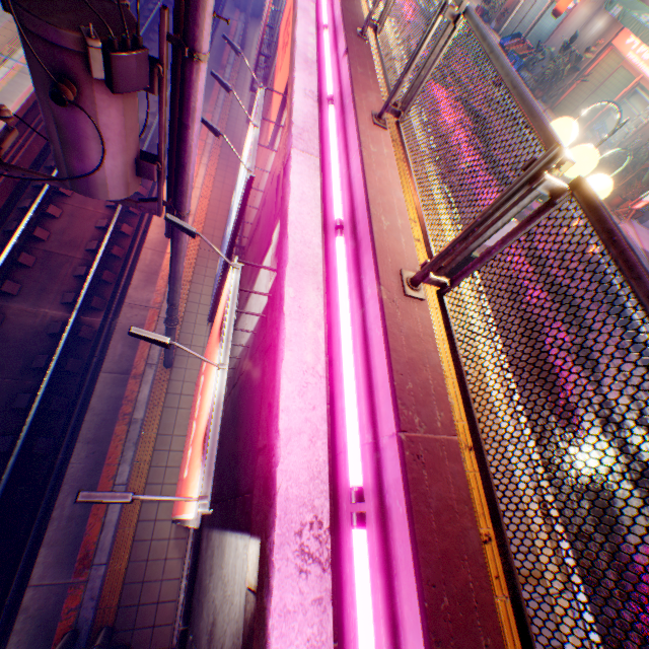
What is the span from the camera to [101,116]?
289 cm

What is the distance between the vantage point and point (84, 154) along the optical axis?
10.3ft

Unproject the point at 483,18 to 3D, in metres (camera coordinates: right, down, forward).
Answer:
(8.71, -16.78, 17.81)

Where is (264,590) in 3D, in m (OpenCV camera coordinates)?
(-0.40, 1.75, 2.14)

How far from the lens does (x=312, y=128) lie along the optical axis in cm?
479

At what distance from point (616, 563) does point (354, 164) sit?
18.2 feet

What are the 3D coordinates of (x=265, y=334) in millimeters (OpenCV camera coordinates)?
(-859, 140, 4699)

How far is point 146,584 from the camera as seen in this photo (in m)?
6.34

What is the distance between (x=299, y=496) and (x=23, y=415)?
8.89 m

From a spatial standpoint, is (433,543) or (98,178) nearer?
(433,543)

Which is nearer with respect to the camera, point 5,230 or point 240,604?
point 240,604

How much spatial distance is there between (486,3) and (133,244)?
2236 cm

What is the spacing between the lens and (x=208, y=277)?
10.2 meters

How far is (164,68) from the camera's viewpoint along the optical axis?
2840 mm

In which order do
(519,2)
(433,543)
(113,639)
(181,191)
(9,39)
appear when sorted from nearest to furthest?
1. (433,543)
2. (181,191)
3. (113,639)
4. (9,39)
5. (519,2)

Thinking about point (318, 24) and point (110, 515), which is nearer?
point (110, 515)

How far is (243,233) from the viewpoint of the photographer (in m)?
11.0

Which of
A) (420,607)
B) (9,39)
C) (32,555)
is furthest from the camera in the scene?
(9,39)

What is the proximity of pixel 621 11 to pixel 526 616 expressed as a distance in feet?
57.7

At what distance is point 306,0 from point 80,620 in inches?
521

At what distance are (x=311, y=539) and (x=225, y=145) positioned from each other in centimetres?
1490

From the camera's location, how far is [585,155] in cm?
289

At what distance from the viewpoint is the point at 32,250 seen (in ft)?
31.4
